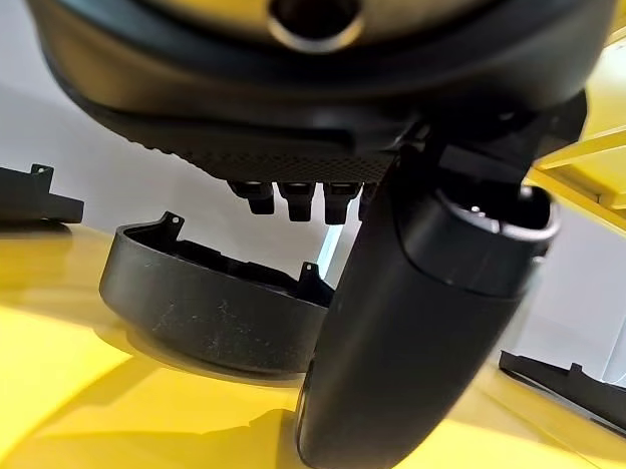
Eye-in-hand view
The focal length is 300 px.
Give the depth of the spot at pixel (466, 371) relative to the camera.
0.064m
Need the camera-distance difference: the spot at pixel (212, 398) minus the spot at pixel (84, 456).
0.039m
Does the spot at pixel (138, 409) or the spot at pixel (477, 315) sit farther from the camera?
the spot at pixel (138, 409)
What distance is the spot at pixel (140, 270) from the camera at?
0.136m
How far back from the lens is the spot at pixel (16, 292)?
0.154m
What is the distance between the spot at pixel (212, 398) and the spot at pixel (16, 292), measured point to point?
0.120m
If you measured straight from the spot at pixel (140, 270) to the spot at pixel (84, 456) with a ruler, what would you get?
0.075m
